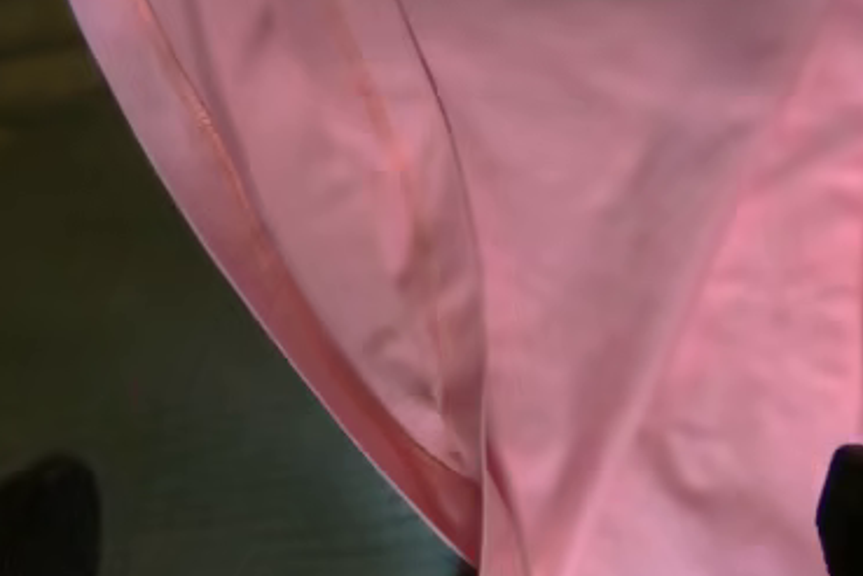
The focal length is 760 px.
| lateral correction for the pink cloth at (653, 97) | Right |
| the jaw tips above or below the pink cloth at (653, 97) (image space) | Below |
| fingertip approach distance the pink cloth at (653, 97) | 12 cm |
